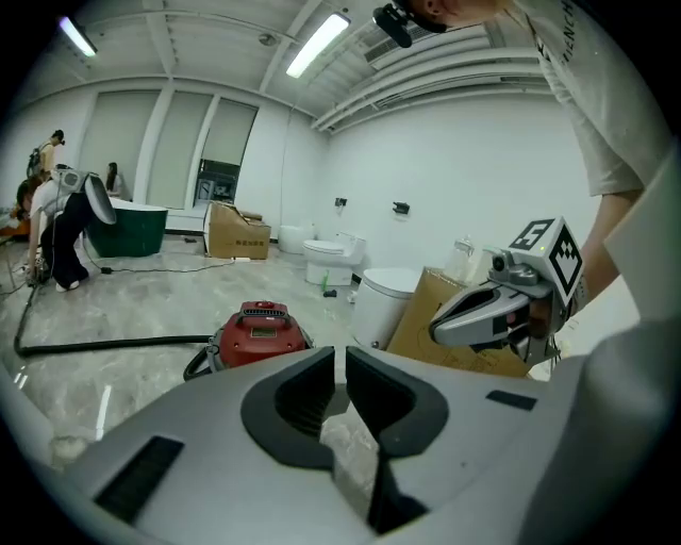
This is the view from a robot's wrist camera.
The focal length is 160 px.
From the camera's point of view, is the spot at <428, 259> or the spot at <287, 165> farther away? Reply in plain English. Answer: The spot at <287, 165> is the farther one.
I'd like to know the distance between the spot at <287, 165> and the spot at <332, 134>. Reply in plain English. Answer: 1.19 m or so.
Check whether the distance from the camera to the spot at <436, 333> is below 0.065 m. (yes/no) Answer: No
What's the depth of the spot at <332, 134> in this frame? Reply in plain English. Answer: Its depth is about 2.79 m.
